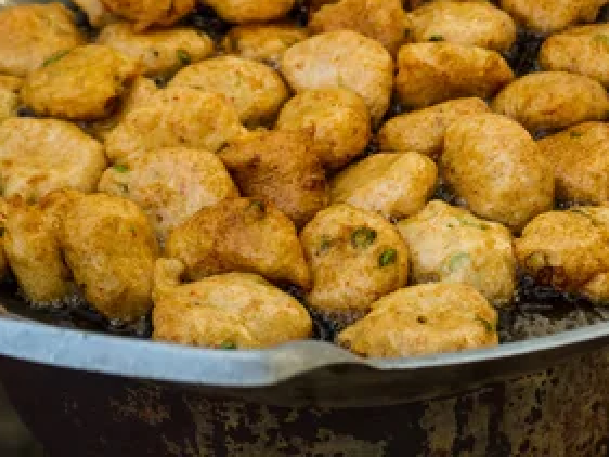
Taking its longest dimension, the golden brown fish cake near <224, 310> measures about 66 millimeters.
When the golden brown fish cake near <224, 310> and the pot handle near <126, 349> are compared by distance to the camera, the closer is the pot handle.
